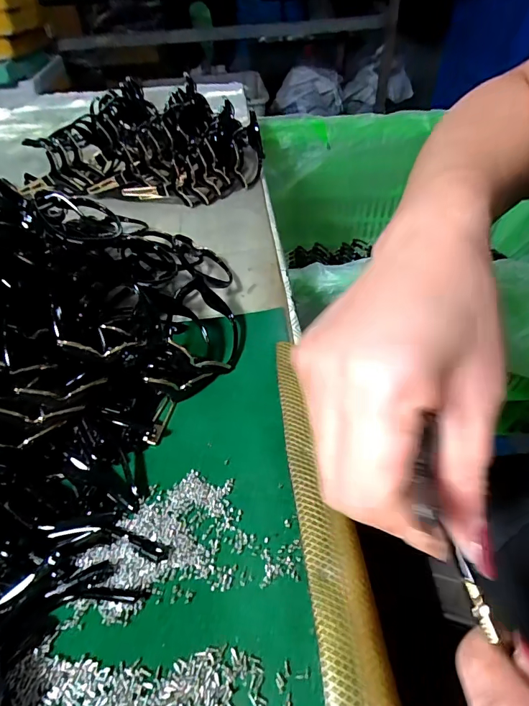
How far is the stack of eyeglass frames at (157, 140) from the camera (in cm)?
47.7
